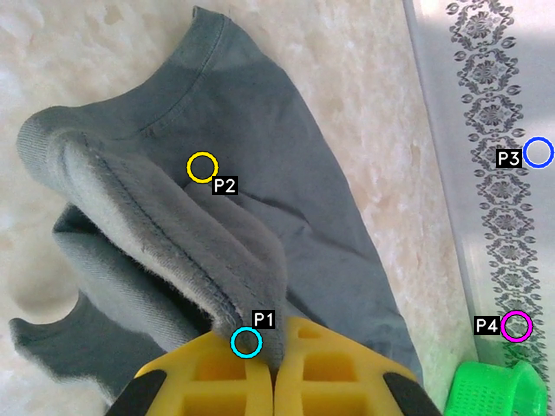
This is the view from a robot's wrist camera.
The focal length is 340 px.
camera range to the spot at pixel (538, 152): 18.0 inches
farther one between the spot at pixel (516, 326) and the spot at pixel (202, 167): The spot at pixel (516, 326)
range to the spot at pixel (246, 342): 2.9 inches
